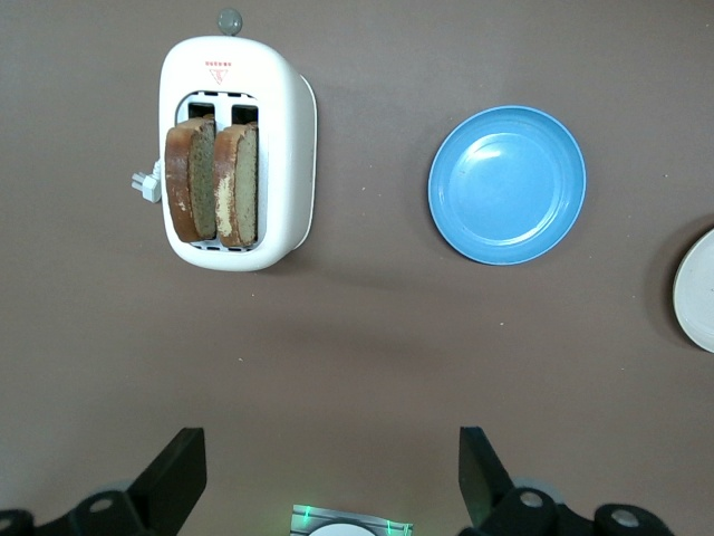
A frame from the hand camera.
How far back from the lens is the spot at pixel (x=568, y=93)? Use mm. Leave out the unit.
538
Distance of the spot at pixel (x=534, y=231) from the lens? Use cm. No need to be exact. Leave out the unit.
57
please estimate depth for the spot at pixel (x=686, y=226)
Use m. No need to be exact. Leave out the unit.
0.57
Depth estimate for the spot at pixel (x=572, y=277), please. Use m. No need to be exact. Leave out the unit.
0.59
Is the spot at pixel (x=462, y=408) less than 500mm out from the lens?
Nope
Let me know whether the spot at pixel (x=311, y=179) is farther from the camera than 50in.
Nope
